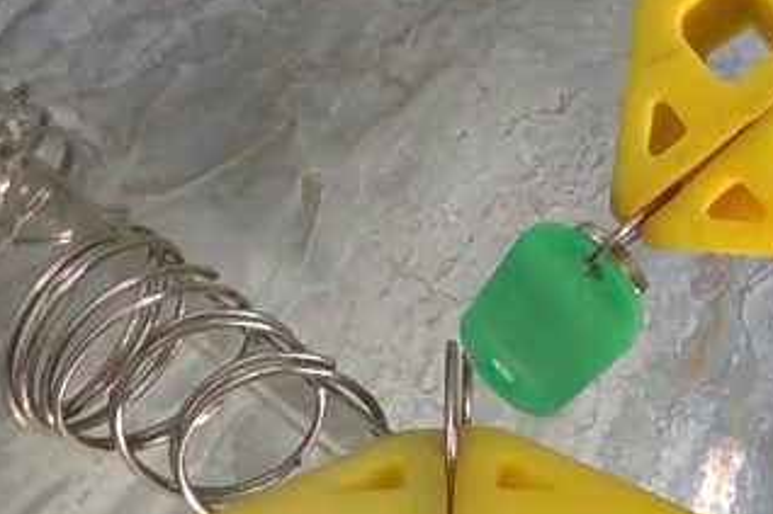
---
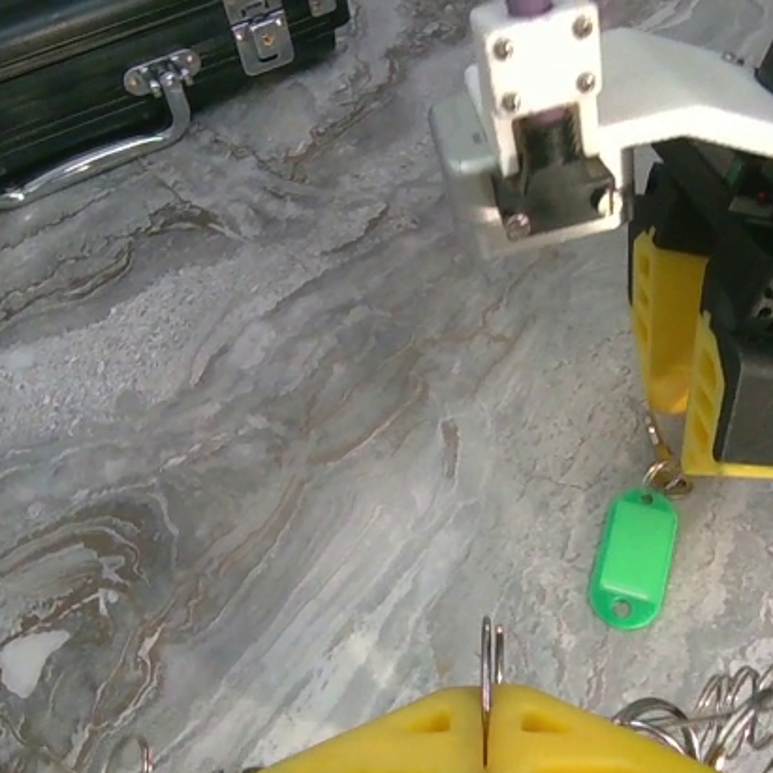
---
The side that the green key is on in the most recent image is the right.
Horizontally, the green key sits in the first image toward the right.
